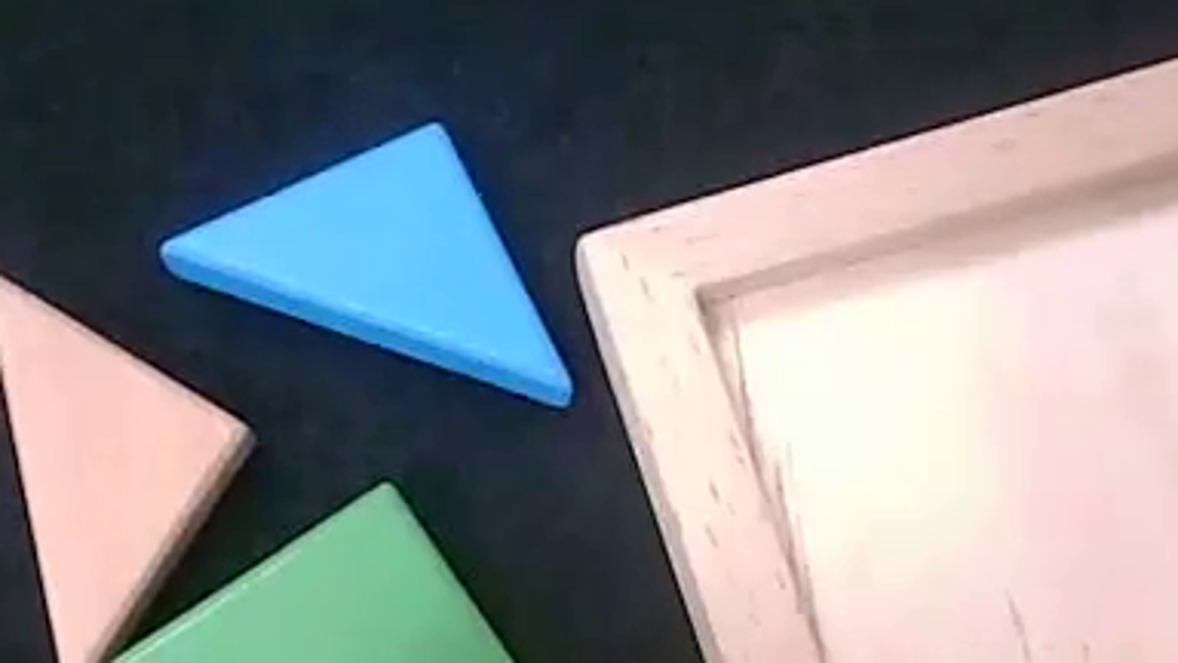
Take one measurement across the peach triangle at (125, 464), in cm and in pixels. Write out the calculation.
Real size ≈ 2.5 cm
Opposite edges: (21, 486), (249, 440)
Size in pixels = √((249 - 21)² + (486 - 440)²) = 233 px
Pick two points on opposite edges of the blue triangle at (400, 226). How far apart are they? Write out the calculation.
Real size ≈ 2.5 cm
Opposite edges: (361, 338), (436, 124)
Size in pixels = √((436 - 361)² + (338 - 124)²) = 227 px
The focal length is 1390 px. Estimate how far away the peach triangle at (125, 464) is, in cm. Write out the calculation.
Distance = focal length · real size / size in pixels = 1390 · 2.5 / 233 = 14.9 cm
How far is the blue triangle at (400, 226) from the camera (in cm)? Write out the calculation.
Distance = focal length · real size / size in pixels = 1390 · 2.5 / 227 = 15.3 cm
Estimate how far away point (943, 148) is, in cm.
15.3
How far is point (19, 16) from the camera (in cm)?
16.5
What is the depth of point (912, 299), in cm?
15.2
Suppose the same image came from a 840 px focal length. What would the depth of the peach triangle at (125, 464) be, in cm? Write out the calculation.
Distance = focal length · real size / size in pixels = 840 · 2.5 / 233 = 9.0 cm
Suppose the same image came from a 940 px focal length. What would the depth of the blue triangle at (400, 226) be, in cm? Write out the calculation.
Distance = focal length · real size / size in pixels = 940 · 2.5 / 227 = 10.4 cm
